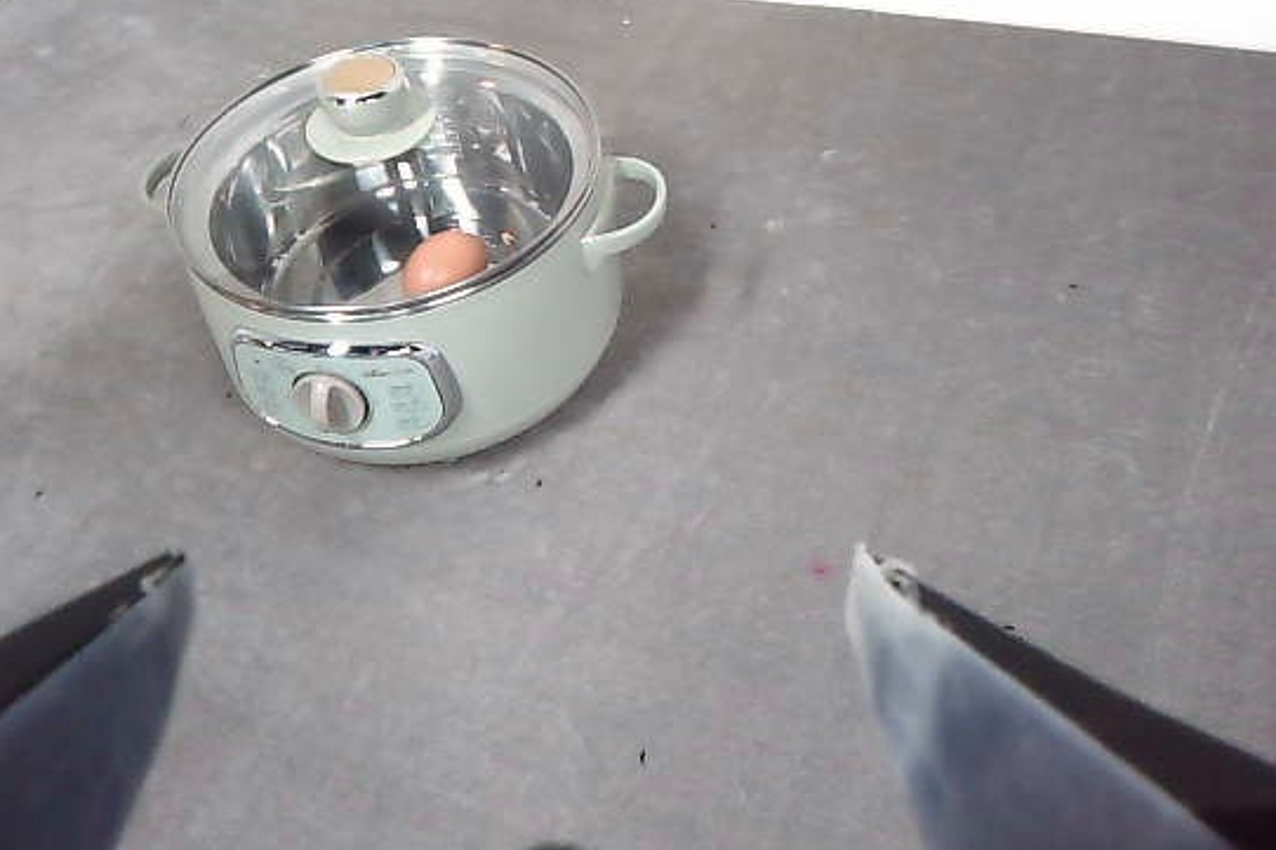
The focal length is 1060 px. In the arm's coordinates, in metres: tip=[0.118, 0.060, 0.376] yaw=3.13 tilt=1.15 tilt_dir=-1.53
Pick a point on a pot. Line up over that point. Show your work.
Pot: pixel (396, 323)
Where the gripper would land: below the image
Gap right in the image ≈ -0.090 m
Gap up in the image ≈ 0.293 m
Image right, in the arm's axes = (cos(yaw), sin(yaw)) = (cos(3.13), sin(3.13)) = (-1.000, 0.012)
Image up, in the arm's axes = (-sin(yaw), cos(yaw)) = (-0.012, -1.000)
Move = gap right × image right + gap up × image up = -0.090 × (-1.000, 0.012) + 0.293 × (-0.012, -1.000) = (0.086, -0.294) m
New position = tip + move = (0.118, 0.060) + (0.086, -0.294) = (0.204, -0.234) m
Distance to move = √(0.086² + (-0.294)²) = 0.306 m
Lined up already (within 0.02 m)? 0.306 ≥ 0.02, so no
